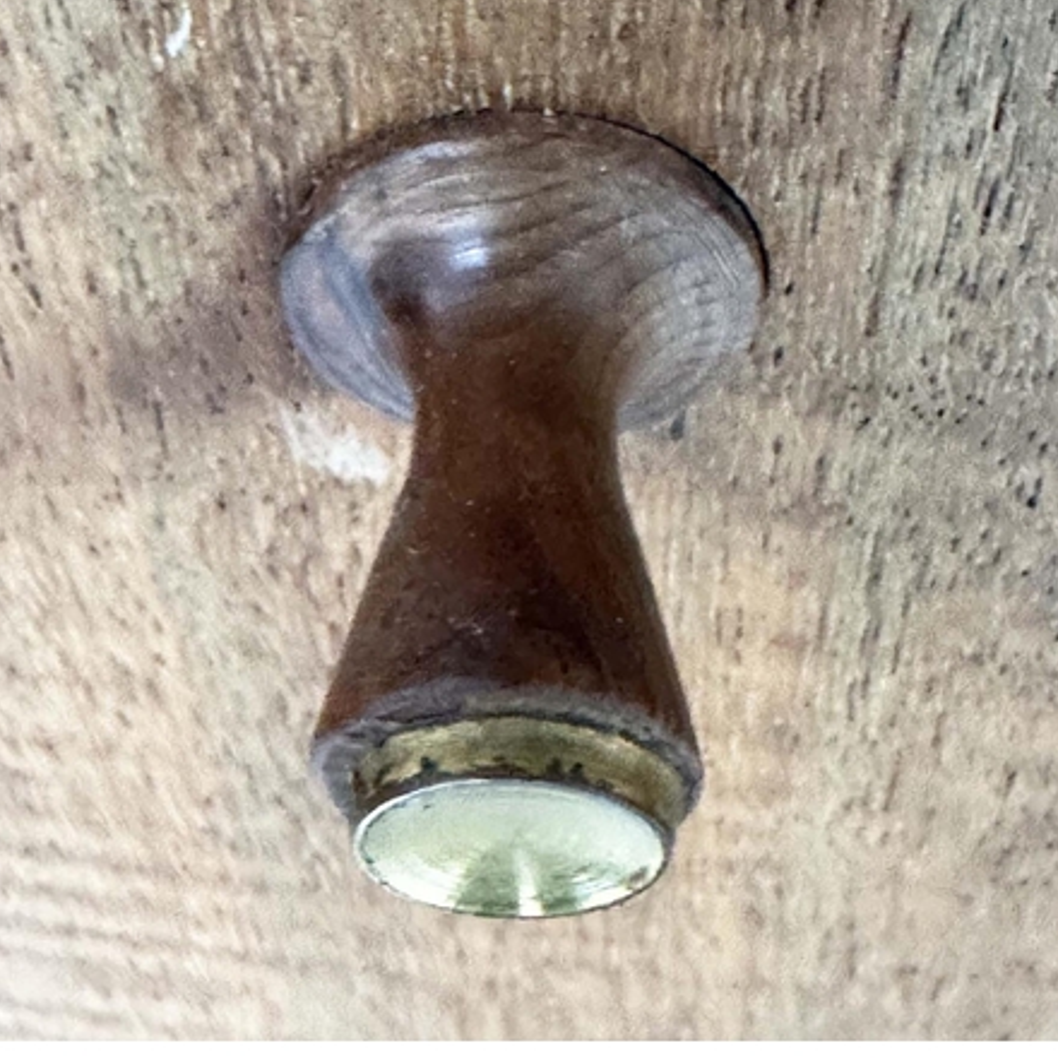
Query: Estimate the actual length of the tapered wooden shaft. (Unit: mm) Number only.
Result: 39
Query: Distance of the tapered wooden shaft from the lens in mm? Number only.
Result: 123
